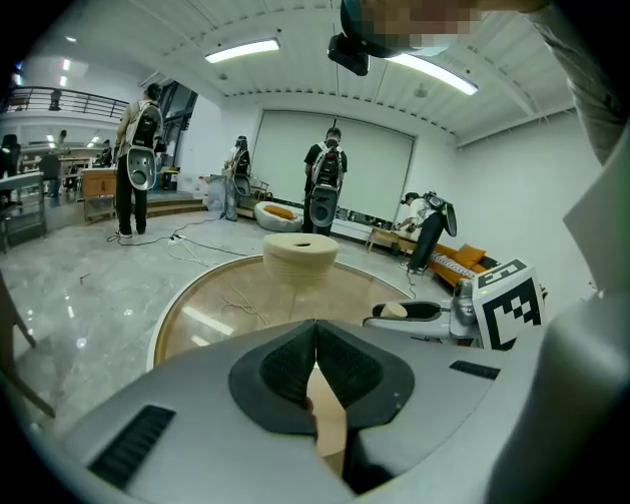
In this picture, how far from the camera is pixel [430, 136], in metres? 2.389 m
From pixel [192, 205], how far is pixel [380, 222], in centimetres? 435.0 cm
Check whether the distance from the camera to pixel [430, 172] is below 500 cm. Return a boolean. true
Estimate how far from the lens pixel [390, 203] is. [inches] 125.8 in
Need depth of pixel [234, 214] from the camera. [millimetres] 2694 mm
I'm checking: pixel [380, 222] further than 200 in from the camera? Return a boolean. false
